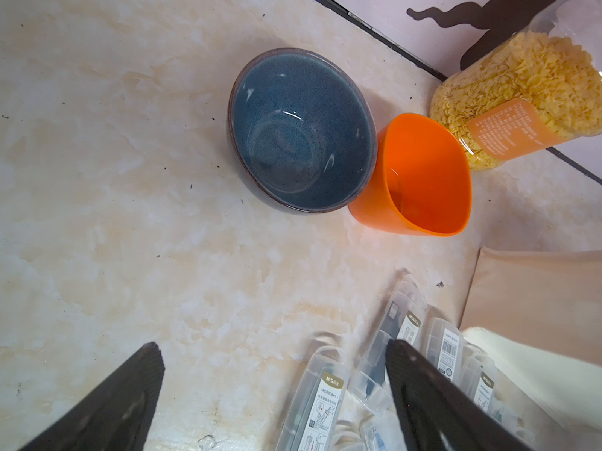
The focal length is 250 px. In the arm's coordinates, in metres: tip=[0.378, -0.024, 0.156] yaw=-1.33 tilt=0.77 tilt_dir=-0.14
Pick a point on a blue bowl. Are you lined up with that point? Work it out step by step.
Blue bowl: at (300, 124)
Where the gripper would land if lowered straight down: (219, 314)
Offset right in the image ≈ 0.077 m
Offset up in the image ≈ 0.182 m
Image right, in the arm's axes = (cos(yaw), sin(yaw)) = (cos(-1.33), sin(-1.33)) = (0.238, -0.971)
Image up, in the arm's axes = (-sin(yaw), cos(yaw)) = (0.971, 0.238)
Move = offset right · image right + offset up · image up = 0.077 · (0.238, -0.971) + 0.182 · (0.971, 0.238) = (0.195, -0.031) m
Goal = tip + move = (0.378, -0.024) + (0.195, -0.031) = (0.573, -0.055) m
Length of the move = √(0.195² + (-0.031)²) = 0.197 m
Lined up (within 0.02 m)? 0.197 ≥ 0.02, so no
